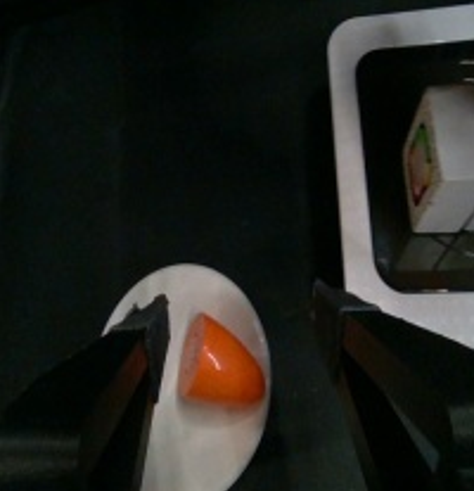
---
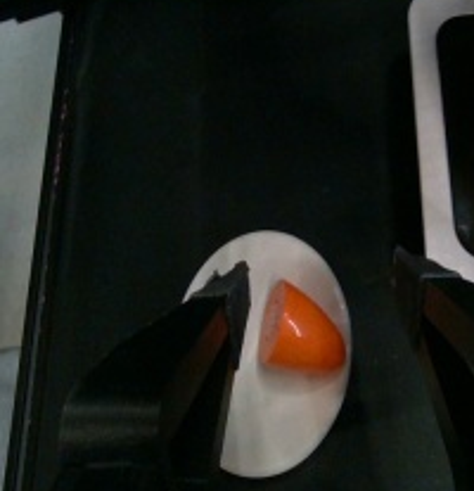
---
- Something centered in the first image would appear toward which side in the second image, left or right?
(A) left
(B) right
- B
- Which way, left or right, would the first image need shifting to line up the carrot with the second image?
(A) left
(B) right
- B
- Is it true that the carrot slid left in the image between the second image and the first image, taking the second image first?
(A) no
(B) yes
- B
